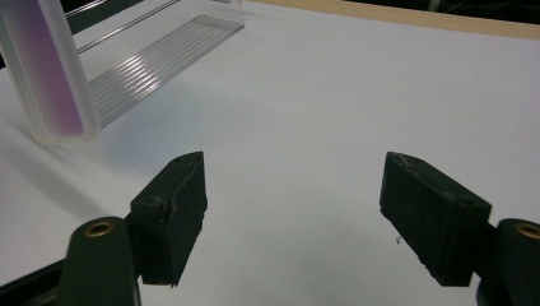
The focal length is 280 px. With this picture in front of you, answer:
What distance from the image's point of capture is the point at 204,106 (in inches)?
11.09

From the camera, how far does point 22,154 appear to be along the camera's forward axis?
263 mm

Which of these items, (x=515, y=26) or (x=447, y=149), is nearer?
(x=447, y=149)

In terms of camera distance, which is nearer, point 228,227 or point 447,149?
point 228,227

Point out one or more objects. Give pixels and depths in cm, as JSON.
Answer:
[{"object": "phone case", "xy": [46, 77], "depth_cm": 19.6}]

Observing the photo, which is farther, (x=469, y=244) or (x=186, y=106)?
(x=186, y=106)

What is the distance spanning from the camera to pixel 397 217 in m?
0.090

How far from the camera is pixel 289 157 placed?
8.85 inches

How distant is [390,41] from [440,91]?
10.1 cm

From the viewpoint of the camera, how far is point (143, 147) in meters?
0.252

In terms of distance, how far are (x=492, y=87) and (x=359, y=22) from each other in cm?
17.9

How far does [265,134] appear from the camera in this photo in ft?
0.805

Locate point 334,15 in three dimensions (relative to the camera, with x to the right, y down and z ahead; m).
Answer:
(0.090, -0.190, 0.384)

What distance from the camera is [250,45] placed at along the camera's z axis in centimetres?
35.4

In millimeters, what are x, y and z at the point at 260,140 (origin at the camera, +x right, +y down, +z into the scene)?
(-8, -10, 241)

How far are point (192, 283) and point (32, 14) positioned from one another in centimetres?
20.0

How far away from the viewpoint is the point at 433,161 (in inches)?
8.12

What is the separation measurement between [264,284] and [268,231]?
3.4cm
